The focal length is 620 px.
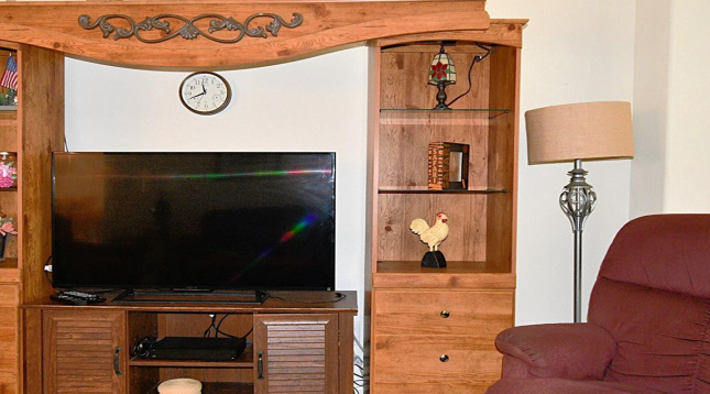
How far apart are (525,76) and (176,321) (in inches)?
84.3

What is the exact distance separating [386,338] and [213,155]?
3.67 feet

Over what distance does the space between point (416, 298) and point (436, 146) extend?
2.36 ft

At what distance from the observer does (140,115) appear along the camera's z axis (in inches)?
123

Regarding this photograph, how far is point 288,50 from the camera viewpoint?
8.50ft

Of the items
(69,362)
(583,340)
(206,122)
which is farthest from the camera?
(206,122)

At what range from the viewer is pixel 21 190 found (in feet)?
8.69

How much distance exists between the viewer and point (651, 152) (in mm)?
3024

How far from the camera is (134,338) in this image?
108 inches

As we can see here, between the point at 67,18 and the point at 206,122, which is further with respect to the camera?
the point at 206,122

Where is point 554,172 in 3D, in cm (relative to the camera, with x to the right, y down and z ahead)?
(100, -13, 319)

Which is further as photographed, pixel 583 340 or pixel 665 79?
pixel 665 79

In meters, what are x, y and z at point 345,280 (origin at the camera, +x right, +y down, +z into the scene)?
(-0.05, 0.42, 3.18)

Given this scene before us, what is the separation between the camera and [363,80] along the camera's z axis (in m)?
3.14

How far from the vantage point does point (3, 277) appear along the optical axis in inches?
103

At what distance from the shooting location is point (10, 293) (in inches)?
103

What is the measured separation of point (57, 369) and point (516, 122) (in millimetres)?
2223

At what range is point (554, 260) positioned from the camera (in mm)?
3215

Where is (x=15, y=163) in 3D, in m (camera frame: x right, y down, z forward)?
(-1.62, -0.16, 2.90)

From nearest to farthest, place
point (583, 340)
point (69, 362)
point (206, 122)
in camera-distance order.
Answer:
point (583, 340)
point (69, 362)
point (206, 122)

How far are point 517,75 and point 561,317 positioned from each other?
131 cm

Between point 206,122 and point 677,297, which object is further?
point 206,122

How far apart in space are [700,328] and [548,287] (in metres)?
1.04
